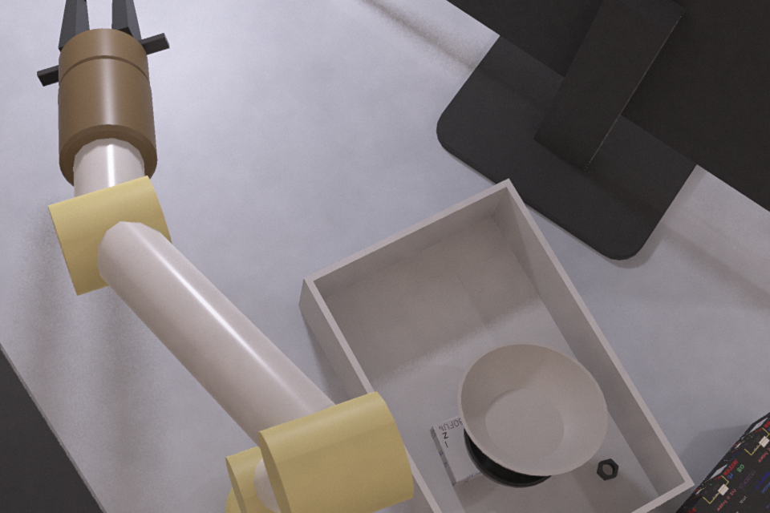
1. What's the depth of pixel (616, 389) in this frame? Measure in centimeters. Round it. Return JSON.
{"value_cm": 124}
2. What distance is the monitor seen at (609, 73) from the camera at? Measure in centimeters. Round it. Return JSON.
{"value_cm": 119}
3. Please tell me the depth of the nut seen at (612, 465) as seen from the camera. Measure in centimeters. Round it. Return JSON.
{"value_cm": 126}
4. Tell me how far into the scene the bowl seen at (532, 408) sits, measured from the camera. Measure in centimeters. Round it. Return JSON.
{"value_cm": 122}
5. The monitor seen at (609, 73) is how far from the nut seen at (612, 465)? Measure in centimeters. Round it. Return JSON.
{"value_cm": 34}
6. Give the 3D distance separating the bowl seen at (532, 408) and pixel (716, 57). Measure in centimeters. Round it. Return JSON.
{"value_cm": 32}
7. What's the z-distance of pixel (527, 510) from the camera? Measure in centimeters. Round it. Return JSON.
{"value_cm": 124}
